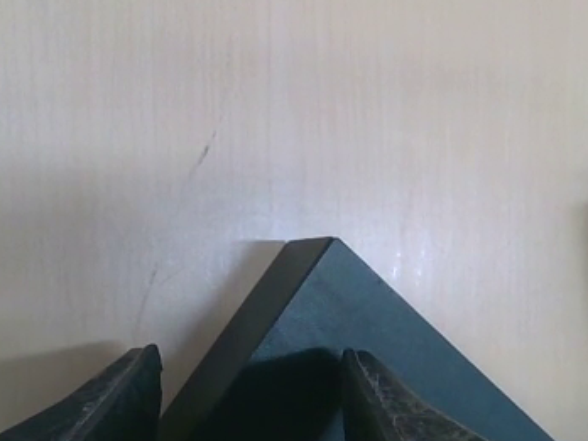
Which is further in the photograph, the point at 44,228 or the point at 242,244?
the point at 242,244

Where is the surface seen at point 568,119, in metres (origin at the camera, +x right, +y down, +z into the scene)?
(0.089, -0.033, 0.221)

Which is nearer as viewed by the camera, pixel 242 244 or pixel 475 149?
pixel 242 244

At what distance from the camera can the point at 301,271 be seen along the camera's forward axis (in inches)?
5.98

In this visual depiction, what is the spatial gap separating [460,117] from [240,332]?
0.097 meters

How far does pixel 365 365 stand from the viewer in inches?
5.01

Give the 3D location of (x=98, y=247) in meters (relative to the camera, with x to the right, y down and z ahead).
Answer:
(-0.045, 0.006, 0.152)

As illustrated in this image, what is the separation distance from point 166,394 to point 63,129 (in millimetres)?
66

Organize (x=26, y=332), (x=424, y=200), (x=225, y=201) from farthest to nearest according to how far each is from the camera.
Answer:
(x=424, y=200) → (x=225, y=201) → (x=26, y=332)

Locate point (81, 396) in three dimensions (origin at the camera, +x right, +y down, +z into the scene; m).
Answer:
(-0.036, 0.030, 0.110)

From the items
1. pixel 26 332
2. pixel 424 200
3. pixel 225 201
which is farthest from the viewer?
pixel 424 200

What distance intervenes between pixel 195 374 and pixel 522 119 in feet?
0.426

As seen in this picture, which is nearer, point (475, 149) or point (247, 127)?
point (247, 127)

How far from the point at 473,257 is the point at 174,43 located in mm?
105

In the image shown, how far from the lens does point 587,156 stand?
0.734 ft

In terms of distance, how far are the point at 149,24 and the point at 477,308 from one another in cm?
12.1

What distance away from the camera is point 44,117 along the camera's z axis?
15.0 centimetres

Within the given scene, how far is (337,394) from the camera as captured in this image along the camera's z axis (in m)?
0.146

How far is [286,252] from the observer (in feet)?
0.555

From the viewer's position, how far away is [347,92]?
0.185 meters

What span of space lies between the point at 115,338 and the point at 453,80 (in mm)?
123

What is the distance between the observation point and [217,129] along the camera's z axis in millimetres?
168

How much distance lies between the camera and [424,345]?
15.8cm
